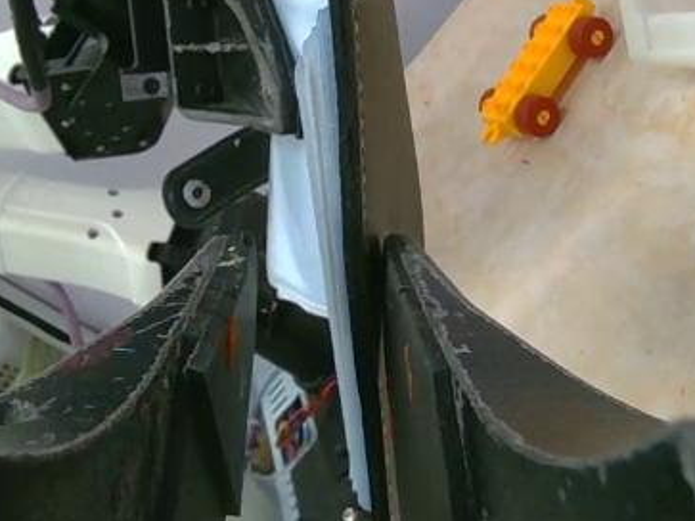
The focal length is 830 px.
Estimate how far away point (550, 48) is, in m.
0.547
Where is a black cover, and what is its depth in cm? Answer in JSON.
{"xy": [366, 113], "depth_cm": 14.5}
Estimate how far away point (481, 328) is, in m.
0.100
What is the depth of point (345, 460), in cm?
49.2
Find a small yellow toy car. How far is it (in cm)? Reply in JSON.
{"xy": [548, 66], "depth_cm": 54.5}
